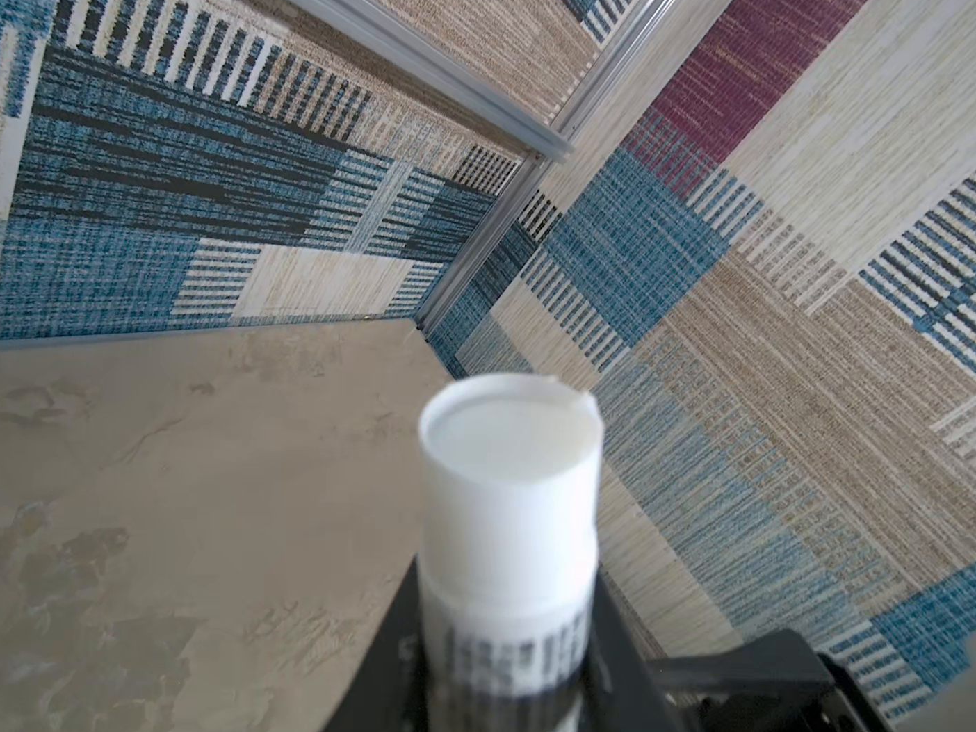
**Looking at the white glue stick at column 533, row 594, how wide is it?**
0.9 inches.

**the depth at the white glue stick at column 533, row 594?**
2.3 inches.

